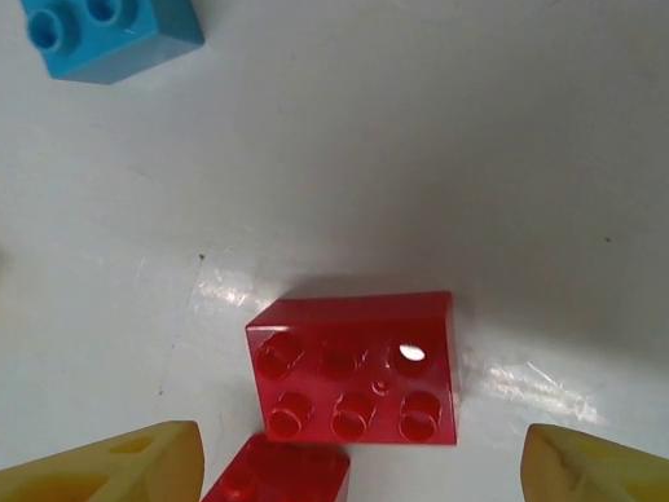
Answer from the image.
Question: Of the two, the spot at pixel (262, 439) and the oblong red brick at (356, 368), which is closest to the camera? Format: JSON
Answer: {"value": "oblong red brick at (356, 368)"}

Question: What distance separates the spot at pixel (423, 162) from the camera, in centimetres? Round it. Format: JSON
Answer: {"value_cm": 12}

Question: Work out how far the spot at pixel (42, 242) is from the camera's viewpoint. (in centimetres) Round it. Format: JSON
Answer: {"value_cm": 16}

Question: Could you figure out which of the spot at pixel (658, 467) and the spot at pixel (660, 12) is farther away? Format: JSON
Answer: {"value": "spot at pixel (660, 12)"}

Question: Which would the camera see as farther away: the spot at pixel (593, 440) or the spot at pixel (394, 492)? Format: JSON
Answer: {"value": "spot at pixel (394, 492)"}

